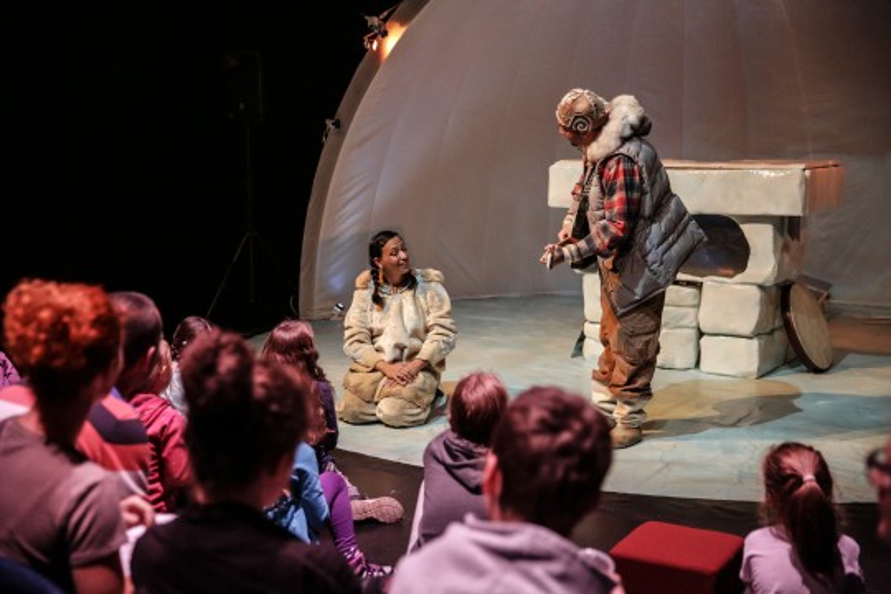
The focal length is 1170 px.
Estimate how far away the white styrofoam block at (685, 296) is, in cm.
689.1
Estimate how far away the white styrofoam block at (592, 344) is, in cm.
719.9
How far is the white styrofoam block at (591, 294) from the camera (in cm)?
711.3
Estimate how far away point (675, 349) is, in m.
6.926
